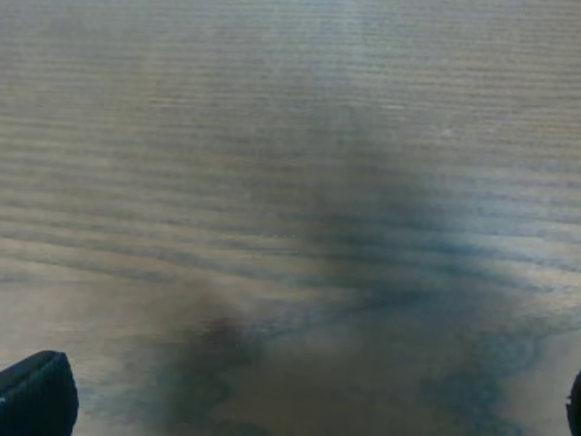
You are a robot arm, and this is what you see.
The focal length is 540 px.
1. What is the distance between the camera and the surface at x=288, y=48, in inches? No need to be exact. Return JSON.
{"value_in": 9}
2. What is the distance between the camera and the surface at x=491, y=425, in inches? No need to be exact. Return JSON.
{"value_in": 6}
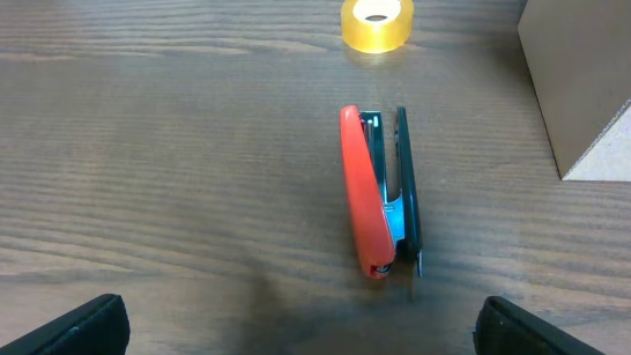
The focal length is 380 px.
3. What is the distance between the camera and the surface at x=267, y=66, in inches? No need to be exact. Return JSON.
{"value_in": 11}
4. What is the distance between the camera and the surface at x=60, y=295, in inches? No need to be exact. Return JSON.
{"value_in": 8}
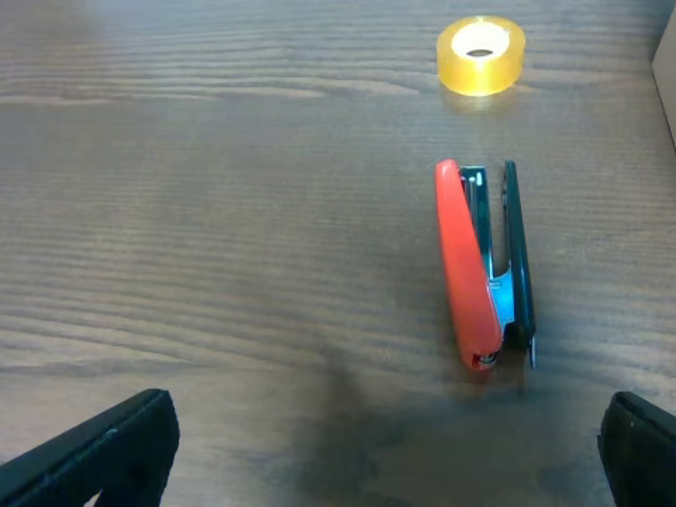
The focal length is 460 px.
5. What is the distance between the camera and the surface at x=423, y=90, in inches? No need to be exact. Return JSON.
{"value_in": 11}
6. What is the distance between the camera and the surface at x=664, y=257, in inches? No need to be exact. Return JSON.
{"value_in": 8}
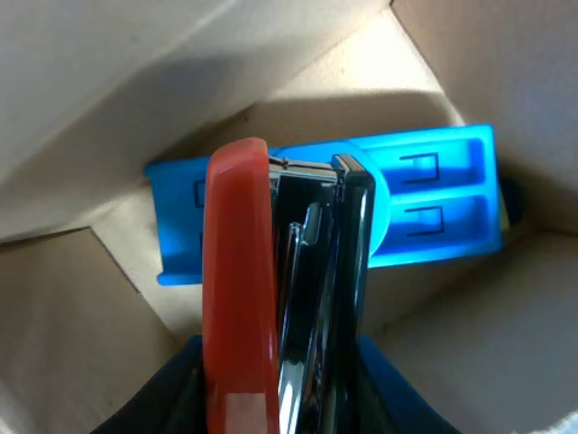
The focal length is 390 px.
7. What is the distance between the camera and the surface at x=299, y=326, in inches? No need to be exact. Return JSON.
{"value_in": 3}
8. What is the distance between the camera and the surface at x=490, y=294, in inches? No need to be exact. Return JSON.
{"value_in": 7}
